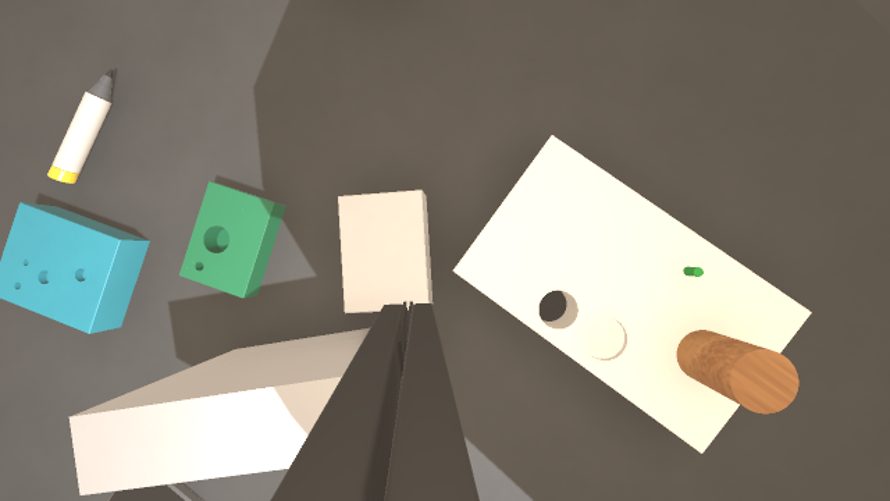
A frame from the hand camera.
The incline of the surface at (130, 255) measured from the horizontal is 90 degrees.
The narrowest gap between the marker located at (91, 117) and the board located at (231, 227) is 12.4 cm.
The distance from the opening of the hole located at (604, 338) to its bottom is 0.4 cm.
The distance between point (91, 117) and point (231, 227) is 16.3 cm.
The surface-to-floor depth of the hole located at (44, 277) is 0.5 cm.
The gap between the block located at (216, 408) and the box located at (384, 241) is 1.3 cm.
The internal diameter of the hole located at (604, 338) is 3.1 cm.
